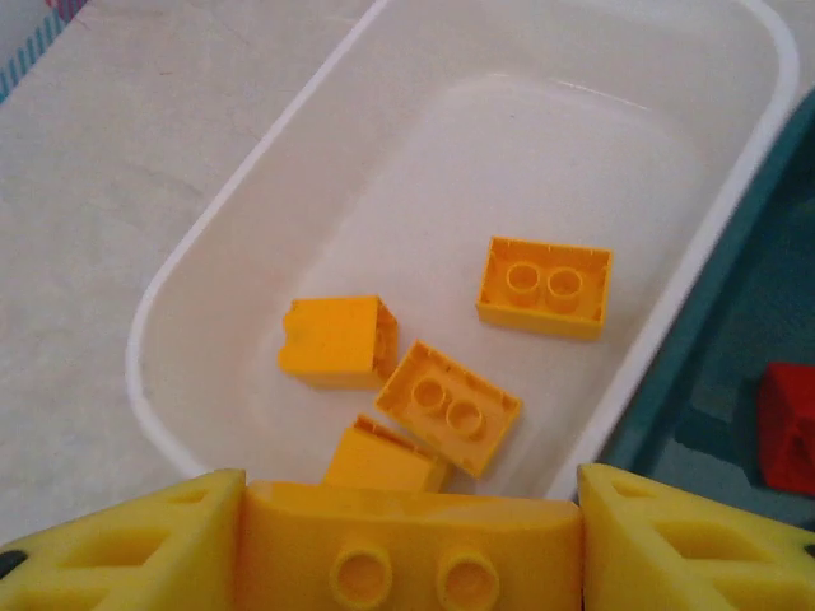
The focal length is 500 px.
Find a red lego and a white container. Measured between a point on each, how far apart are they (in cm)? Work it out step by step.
Red lego: at (787, 427), depth: about 15.7 cm
White container: at (204, 242), depth: about 19.6 cm
Difference across the image: about 21.0 cm
Depth difference = 19.6 - 15.7 = 3.9 cm
Distance = sqrt(difference across the image^2 + depth difference^2) = sqrt(21.0^2 + 3.9^2) = 21.4 cm
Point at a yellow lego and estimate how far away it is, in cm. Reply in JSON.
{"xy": [408, 528], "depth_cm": 7.5}
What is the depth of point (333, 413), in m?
0.219
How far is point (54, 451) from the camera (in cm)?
25.2
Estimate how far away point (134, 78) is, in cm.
35.0
